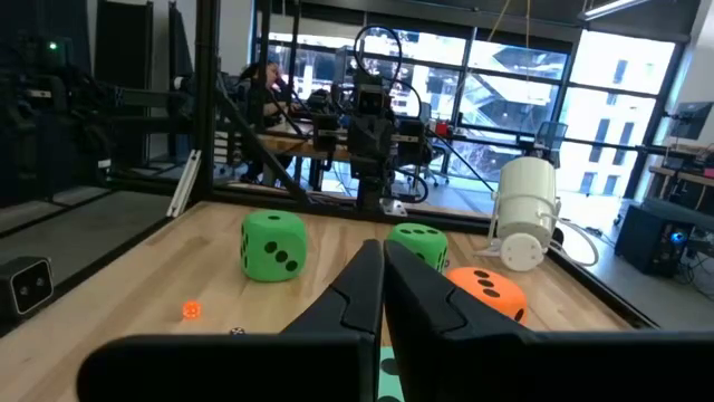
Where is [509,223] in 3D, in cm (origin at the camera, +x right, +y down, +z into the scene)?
(27.0, 4.4, 64.0)

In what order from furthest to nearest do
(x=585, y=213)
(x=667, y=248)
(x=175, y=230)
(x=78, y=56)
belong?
1. (x=585, y=213)
2. (x=667, y=248)
3. (x=78, y=56)
4. (x=175, y=230)

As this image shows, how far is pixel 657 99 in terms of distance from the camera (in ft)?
14.07

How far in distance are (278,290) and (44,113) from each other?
0.52 m

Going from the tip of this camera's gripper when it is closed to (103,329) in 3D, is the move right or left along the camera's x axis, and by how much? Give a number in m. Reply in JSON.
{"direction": "left", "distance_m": 0.263}

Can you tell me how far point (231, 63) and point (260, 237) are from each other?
4.14m

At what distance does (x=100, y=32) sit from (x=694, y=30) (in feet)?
20.14

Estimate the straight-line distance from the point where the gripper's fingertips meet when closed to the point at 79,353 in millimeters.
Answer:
363

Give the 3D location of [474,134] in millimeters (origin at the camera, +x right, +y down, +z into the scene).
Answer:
(1512, -814, 4633)

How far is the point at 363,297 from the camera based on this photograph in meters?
0.07

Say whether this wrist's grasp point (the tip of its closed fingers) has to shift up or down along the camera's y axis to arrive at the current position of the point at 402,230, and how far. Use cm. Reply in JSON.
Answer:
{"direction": "down", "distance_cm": 2.8}

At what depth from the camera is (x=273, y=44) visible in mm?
4325

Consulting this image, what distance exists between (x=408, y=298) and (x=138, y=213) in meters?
0.89

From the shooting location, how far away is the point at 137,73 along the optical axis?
314.7 cm

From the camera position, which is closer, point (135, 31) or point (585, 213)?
point (135, 31)

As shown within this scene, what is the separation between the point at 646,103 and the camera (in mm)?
4322

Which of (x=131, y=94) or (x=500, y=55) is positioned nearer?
(x=131, y=94)

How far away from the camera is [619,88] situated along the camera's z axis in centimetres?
433.9

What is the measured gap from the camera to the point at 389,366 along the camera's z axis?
1.194 feet

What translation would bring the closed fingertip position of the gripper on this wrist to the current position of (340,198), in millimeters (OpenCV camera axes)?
(-45, -19, 731)

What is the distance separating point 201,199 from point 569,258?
0.75 m

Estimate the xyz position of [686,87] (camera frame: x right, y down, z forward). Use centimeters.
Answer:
(360.4, -120.5, 393.2)

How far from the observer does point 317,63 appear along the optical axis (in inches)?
176.30

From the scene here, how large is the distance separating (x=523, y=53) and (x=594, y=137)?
1.36m

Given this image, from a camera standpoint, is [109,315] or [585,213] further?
[585,213]

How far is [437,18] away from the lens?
4431mm

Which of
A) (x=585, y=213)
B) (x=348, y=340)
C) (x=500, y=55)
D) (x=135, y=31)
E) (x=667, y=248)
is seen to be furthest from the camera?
(x=500, y=55)
